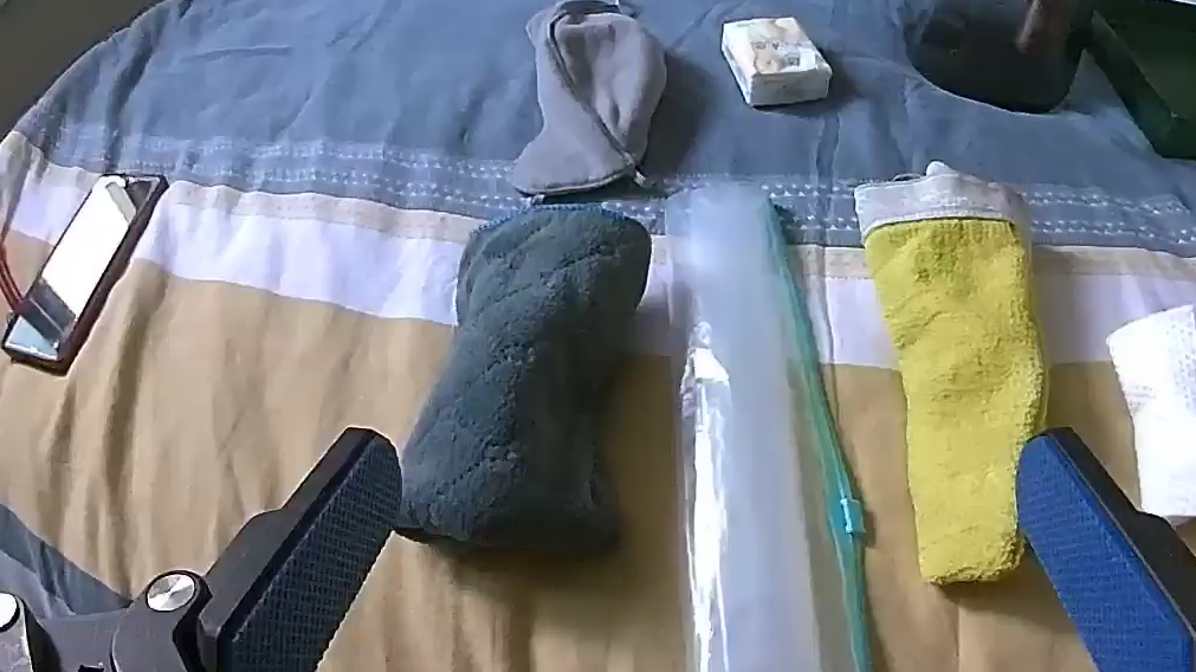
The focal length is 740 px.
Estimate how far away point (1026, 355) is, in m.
0.27
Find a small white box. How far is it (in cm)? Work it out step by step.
Pixel: (776, 60)
Edge pixels: (730, 67), (822, 55)
Span in pixels = sqrt((822 - 730)^2 + (67 - 55)^2) = 93 px
True span: about 5.9 cm
Depth = focal length * true span / span in pixels = 740 * 5.9 / 93 = 46.9 cm
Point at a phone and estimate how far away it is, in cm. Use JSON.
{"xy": [84, 271], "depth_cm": 33.8}
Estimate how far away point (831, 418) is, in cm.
28.7
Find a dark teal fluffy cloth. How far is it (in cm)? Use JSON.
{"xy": [522, 378], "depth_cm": 25.2}
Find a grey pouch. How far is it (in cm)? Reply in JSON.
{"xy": [593, 94], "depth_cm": 42.7}
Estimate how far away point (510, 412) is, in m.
0.24
